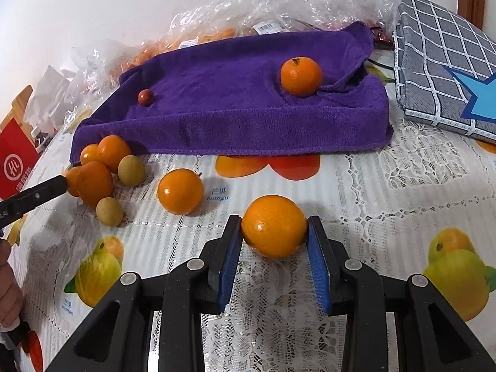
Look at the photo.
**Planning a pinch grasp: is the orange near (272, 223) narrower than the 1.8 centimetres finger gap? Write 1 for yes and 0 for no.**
0

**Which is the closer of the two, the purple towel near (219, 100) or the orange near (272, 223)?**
orange

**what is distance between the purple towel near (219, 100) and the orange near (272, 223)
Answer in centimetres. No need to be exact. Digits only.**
18

